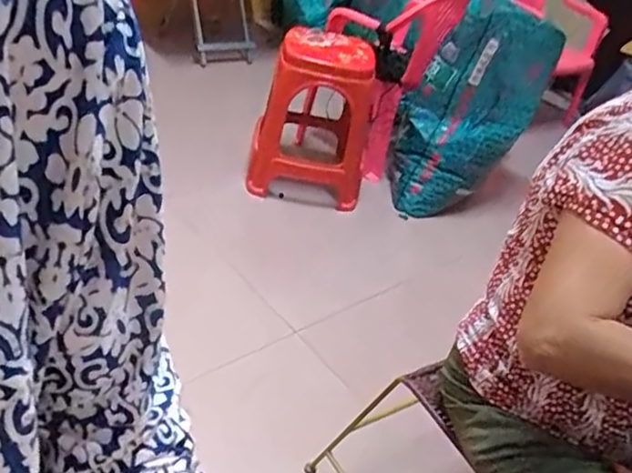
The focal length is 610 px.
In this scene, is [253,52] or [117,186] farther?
[253,52]

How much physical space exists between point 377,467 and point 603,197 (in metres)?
0.78

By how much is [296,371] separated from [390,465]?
288 millimetres

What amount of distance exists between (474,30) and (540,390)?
1.09 meters

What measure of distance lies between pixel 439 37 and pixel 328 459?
1.15 m

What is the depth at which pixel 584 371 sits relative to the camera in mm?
569

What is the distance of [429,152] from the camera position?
5.845 ft

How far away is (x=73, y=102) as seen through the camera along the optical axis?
19.5 cm

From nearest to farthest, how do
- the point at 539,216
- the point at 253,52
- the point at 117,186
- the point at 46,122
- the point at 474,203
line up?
the point at 46,122 < the point at 117,186 < the point at 539,216 < the point at 474,203 < the point at 253,52

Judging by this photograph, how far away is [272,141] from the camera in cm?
167.8

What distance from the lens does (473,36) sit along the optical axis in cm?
154.6

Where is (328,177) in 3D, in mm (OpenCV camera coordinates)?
(38, -181, 1863)

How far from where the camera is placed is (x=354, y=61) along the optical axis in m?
1.61

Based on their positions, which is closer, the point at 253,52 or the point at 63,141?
the point at 63,141

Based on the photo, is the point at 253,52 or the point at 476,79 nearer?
the point at 476,79

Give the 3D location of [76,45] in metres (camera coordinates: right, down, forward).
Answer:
(-0.074, -0.059, 0.189)

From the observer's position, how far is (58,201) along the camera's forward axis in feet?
0.67

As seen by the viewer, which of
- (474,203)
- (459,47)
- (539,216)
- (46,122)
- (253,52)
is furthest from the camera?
(253,52)

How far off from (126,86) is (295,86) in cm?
141.3

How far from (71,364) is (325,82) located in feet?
4.64

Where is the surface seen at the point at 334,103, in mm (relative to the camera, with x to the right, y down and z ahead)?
(59, -422, 1916)

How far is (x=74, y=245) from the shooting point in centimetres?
21.0

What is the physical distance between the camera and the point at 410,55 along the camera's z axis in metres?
1.81
